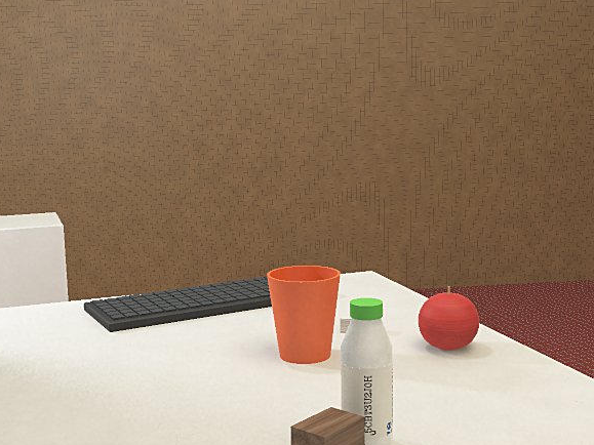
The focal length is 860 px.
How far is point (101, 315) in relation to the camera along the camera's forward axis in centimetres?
121.2

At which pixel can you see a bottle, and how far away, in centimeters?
(368, 373), 76.9 centimeters

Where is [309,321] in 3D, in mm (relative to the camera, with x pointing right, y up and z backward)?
(15, -117, -1016)

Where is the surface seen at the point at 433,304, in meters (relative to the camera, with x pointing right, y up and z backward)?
(0.167, -0.100, -1.057)

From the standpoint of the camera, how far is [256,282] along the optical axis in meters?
1.375

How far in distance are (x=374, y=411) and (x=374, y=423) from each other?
0.012 meters

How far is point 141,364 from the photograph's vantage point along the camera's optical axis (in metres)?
1.042

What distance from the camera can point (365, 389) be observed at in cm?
77.2

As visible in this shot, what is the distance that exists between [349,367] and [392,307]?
51.0cm

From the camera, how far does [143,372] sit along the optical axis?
101.2 centimetres

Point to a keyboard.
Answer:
(180, 304)

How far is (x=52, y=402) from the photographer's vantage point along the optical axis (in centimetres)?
92.4

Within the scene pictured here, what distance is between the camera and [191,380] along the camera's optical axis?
0.982 m

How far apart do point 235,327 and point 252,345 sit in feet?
0.278

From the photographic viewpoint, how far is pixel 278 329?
3.407 feet

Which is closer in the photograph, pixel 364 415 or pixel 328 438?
pixel 328 438

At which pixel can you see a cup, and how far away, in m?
(304, 311), 1.012 m

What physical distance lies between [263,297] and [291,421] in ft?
1.449

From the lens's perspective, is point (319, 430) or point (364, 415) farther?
point (364, 415)
